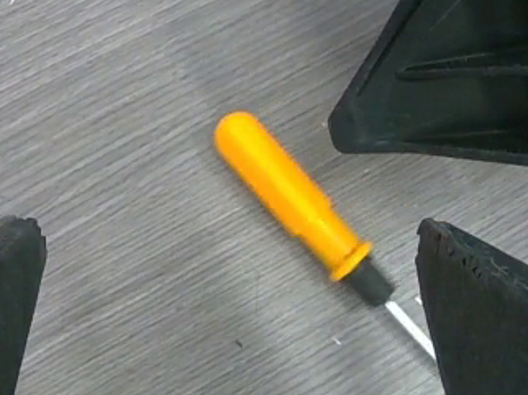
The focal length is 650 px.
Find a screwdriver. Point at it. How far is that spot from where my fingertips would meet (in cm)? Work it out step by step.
Where the fingertips would meet: at (229, 238), depth ~ 14.9 cm
Screwdriver: at (251, 151), depth ~ 23.9 cm
Ahead = object depth - fingertip depth = 23.9 - 14.9 = 9.0 cm
Right of the fingertips ~ 0.6 cm
Down from the fingertips ~ -2.1 cm
Distance = sqrt(ahead**2 + right**2 + down**2) = sqrt(9.0**2 + 0.6**2 + (-2.1)**2) = 9.3 cm
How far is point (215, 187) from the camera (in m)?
0.25
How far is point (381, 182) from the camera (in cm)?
25.4
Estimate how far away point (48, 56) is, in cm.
27.2
